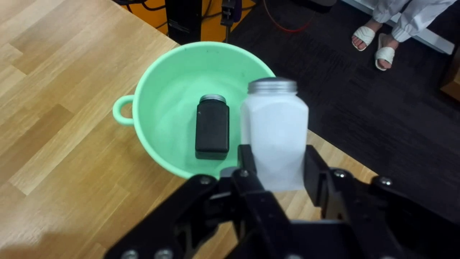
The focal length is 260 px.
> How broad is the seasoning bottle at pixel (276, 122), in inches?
1.6 inches.
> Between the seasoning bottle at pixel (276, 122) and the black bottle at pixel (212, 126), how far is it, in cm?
12.9 centimetres.
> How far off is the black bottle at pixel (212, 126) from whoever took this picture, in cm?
27.6 centimetres.
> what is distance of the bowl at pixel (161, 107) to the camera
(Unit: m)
0.313 metres.
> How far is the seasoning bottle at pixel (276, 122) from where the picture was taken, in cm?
15.6 centimetres.
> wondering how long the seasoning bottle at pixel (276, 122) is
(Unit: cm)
7.0 centimetres.
